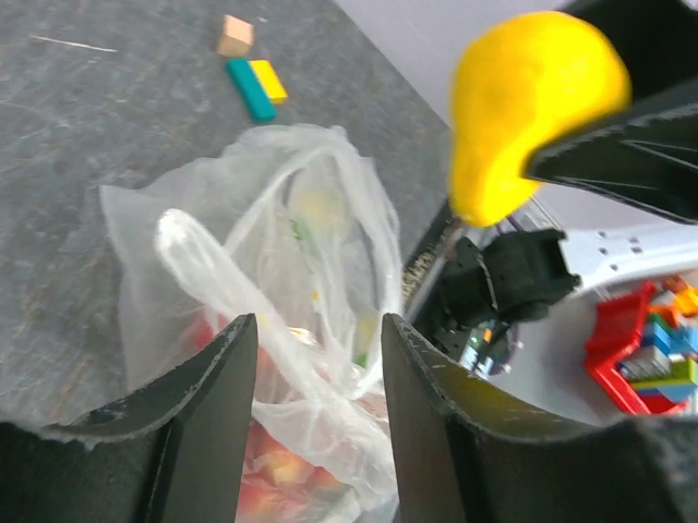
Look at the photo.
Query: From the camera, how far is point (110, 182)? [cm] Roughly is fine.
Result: It's roughly 39 cm from the lens.
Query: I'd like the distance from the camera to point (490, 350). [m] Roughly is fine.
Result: About 0.58 m.
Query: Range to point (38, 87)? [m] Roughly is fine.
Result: Roughly 0.39 m.
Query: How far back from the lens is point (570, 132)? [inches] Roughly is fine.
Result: 8 in, roughly.
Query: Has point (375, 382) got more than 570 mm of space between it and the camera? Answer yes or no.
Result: No
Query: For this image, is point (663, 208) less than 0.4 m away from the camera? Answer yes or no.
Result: Yes
